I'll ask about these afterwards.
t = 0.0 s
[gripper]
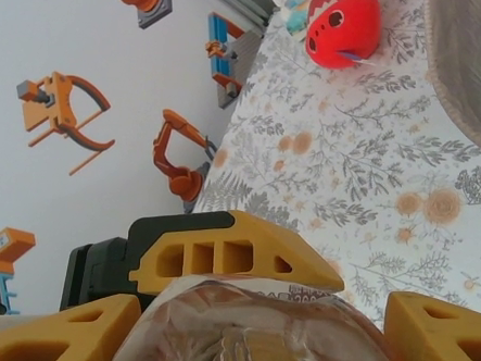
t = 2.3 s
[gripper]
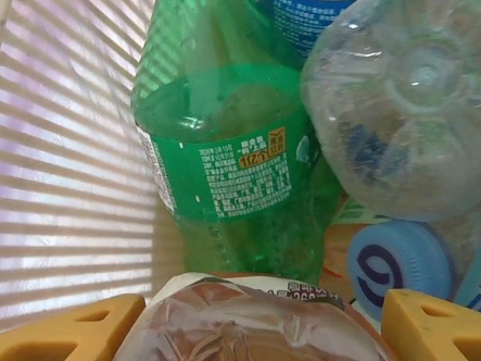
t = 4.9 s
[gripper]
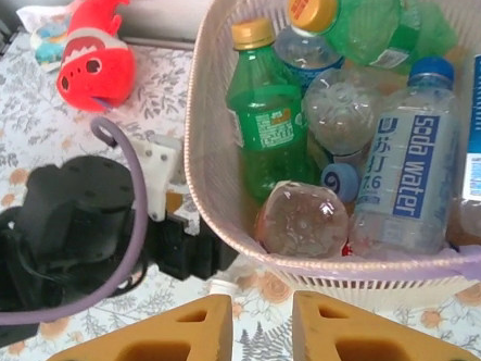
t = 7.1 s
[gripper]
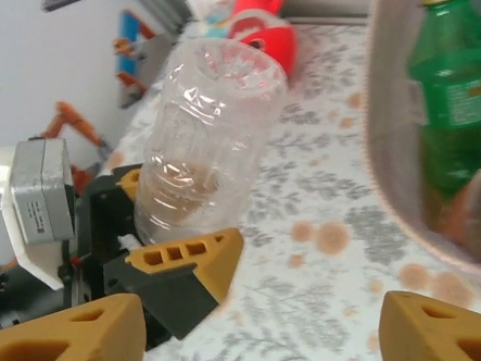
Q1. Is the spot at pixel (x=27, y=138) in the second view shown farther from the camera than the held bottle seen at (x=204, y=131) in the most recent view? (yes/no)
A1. No.

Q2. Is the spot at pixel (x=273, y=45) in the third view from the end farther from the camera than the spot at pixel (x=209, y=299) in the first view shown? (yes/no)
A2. Yes.

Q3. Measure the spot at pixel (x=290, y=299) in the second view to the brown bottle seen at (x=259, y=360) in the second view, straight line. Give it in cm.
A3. 1.2

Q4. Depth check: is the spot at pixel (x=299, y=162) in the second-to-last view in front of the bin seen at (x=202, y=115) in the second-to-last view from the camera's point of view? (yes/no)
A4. No.

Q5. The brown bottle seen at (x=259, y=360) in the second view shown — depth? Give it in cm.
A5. 6.2

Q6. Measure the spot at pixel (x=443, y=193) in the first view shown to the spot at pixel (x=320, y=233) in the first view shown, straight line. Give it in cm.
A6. 17.7

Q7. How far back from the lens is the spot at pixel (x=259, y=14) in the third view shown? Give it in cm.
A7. 35.3

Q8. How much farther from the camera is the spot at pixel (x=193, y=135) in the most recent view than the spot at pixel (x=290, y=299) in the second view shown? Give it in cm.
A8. 16.2

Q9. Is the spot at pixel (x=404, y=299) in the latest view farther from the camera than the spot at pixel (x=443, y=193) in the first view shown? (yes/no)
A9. No.

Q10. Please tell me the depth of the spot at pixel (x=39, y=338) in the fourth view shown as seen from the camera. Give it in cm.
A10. 7.4

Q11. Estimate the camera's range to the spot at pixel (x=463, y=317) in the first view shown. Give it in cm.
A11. 7.7

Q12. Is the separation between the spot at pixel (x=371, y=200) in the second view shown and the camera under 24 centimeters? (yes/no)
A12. Yes.

